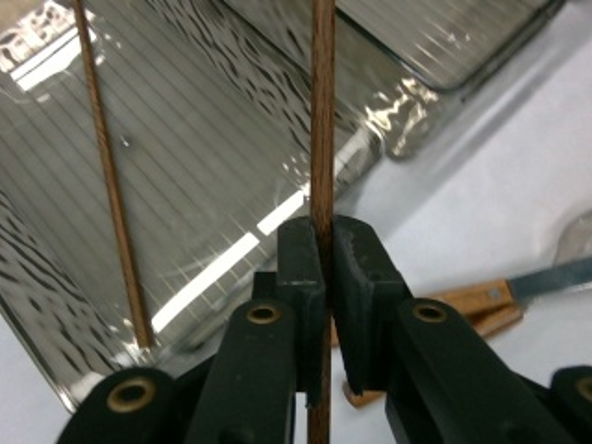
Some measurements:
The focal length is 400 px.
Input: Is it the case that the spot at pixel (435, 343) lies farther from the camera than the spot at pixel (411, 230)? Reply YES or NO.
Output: NO
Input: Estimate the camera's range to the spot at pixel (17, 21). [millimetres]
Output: 275
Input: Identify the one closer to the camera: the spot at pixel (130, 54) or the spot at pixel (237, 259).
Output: spot at pixel (237, 259)
